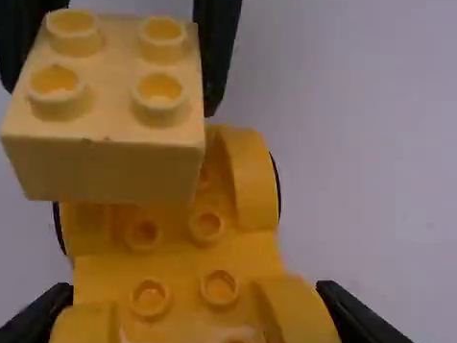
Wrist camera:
I need the width of the block at (x=103, y=126). I need it in centimetres. Roughly is fine. Tell me briefly.
The block at (x=103, y=126): about 3 centimeters.
Depth to the block at (x=103, y=126), please. I need it in centimetres. Roughly is fine. Tell me briefly.
Looks like 6 centimeters.
